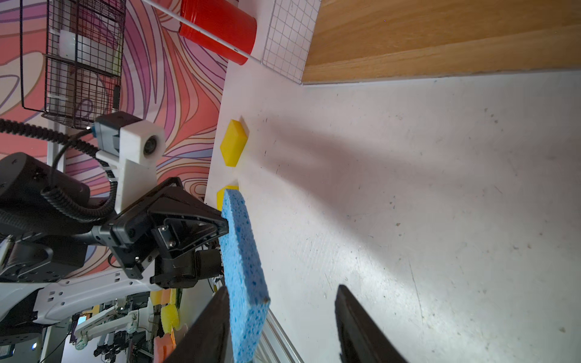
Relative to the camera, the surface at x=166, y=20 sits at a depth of 572 millimetres.
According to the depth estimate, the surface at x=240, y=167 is 493 millimetres from the camera.
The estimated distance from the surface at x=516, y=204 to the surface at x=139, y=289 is 543 millimetres.
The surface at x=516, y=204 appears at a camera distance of 139 millimetres.
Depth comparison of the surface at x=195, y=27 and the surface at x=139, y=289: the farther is the surface at x=139, y=289.
